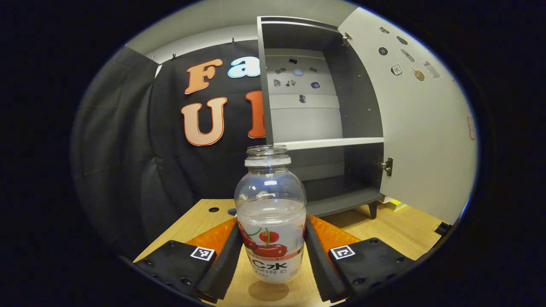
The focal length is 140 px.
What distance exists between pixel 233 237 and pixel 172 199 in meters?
0.990

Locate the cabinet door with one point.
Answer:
(422, 128)

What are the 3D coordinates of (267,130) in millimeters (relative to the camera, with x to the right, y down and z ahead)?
(-21, -70, 332)

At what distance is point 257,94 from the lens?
74.7cm

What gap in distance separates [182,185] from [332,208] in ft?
3.121

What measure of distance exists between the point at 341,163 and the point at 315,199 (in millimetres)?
316

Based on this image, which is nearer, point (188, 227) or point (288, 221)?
point (288, 221)

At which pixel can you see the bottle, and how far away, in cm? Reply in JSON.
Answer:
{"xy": [271, 221], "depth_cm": 9.5}

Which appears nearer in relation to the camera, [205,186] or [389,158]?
[389,158]

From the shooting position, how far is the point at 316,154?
0.610m

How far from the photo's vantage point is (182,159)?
771 mm

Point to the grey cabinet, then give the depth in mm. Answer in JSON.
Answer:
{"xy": [362, 111], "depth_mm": 420}

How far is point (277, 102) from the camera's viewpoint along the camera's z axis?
0.600m

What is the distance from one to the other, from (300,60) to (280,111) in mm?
365

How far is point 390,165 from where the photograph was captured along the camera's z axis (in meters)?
0.300

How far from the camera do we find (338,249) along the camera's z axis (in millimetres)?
65

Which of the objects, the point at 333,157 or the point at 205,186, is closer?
the point at 333,157

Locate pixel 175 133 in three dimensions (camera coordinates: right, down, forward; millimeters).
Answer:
(-687, -177, 752)

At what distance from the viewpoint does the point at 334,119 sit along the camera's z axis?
0.625 m

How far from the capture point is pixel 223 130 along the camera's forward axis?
2.516ft
